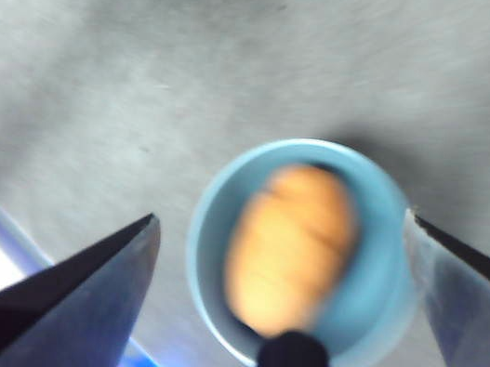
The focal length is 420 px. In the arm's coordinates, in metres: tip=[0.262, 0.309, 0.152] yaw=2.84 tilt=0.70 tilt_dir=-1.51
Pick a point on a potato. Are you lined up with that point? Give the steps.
Potato: pixel (289, 246)
Spot straight below the gripper: (335, 238)
Offset right in the image ≈ -0.023 m
Offset up in the image ≈ -0.005 m
Image right, in the arm's axes = (cos(yaw), sin(yaw)) = (cos(2.84), sin(2.84)) = (-0.955, 0.297)
Image up, in the arm's axes = (-sin(yaw), cos(yaw)) = (-0.297, -0.955)
Move = offset right × image right + offset up × image up = -0.023 × (-0.955, 0.297) + (-0.005) × (-0.297, -0.955) = (0.023, -0.002) m
Goal = tip + move = (0.262, 0.309) + (0.023, -0.002) = (0.285, 0.307) m
Length of the move = √(0.023² + (-0.002)²) = 0.023 m
Lined up (within 0.02 m)? 0.023 ≥ 0.02, so no
